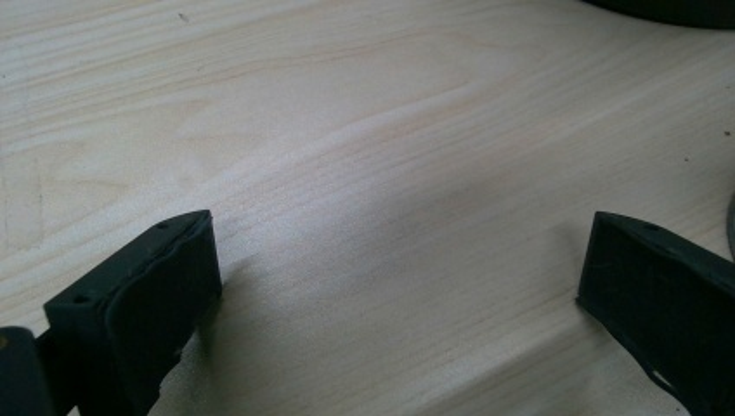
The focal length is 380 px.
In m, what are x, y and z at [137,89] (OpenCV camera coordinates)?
(-0.078, -0.041, 0.127)

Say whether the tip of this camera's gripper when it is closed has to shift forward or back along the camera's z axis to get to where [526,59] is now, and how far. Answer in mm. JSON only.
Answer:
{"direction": "forward", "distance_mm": 20}

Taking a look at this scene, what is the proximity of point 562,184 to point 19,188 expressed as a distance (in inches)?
6.34

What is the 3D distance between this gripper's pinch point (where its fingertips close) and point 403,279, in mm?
18

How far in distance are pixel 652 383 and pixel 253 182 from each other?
0.12 m

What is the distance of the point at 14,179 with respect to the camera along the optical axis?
4.40 inches

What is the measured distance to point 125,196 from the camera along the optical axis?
0.11 m

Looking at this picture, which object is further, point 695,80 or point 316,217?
point 695,80

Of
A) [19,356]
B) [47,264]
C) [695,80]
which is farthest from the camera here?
[695,80]

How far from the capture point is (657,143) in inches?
4.65

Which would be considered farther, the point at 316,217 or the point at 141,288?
the point at 316,217

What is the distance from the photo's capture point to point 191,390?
8.8 centimetres

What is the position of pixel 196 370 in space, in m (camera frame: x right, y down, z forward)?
(-0.041, 0.039, 0.090)

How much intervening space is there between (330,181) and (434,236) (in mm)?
34

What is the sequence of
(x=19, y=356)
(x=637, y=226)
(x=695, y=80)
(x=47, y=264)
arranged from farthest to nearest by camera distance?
(x=695, y=80)
(x=47, y=264)
(x=637, y=226)
(x=19, y=356)

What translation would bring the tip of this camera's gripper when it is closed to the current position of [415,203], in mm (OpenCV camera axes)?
(4, -9, -5)

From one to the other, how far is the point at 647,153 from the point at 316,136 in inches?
4.08

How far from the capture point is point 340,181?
112 millimetres

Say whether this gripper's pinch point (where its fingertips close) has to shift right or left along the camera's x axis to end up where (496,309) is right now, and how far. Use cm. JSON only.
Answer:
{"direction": "right", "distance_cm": 2.3}

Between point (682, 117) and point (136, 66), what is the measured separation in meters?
0.19

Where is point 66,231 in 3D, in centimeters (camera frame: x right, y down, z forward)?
(-8.5, 0.6, 10.5)

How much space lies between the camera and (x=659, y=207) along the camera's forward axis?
108 millimetres

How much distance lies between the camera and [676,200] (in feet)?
0.36

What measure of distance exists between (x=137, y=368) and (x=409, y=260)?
2.54 inches

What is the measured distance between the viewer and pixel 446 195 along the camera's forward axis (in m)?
0.11

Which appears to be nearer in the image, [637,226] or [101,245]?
[637,226]

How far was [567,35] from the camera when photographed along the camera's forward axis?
0.14 m
